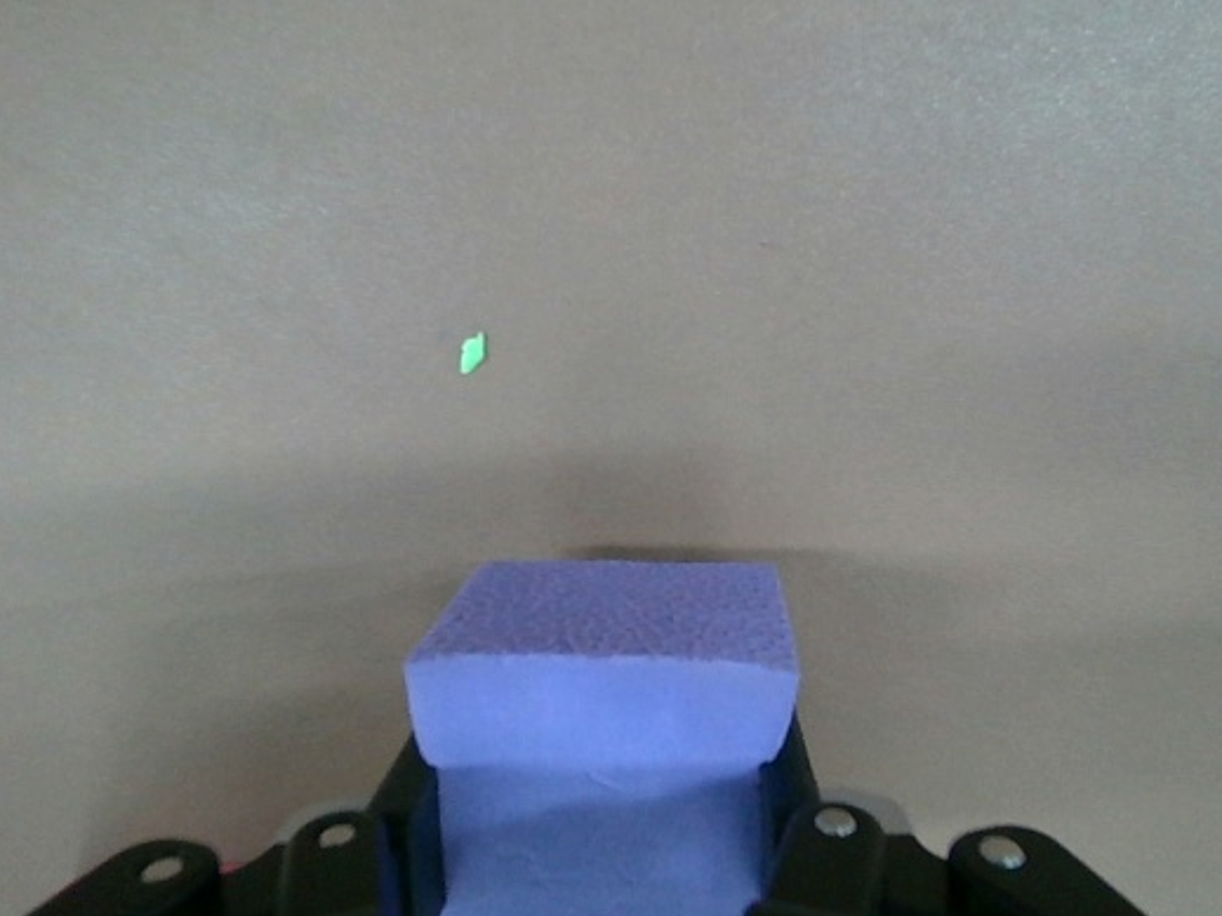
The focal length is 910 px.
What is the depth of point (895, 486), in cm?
20.1
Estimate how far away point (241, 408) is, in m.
0.210
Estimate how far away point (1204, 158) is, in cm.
18.8
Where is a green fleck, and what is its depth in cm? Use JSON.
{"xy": [472, 352], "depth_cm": 20.3}
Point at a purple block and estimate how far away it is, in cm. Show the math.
Location: (556, 667)
Edges: (408, 665), (797, 665)
Span in the image = 797 - 408 = 389 px
Actual span ~ 5.3 cm
Distance from the camera = focal length * actual span / span in the image = 910 * 5.3 / 389 = 12.4 cm
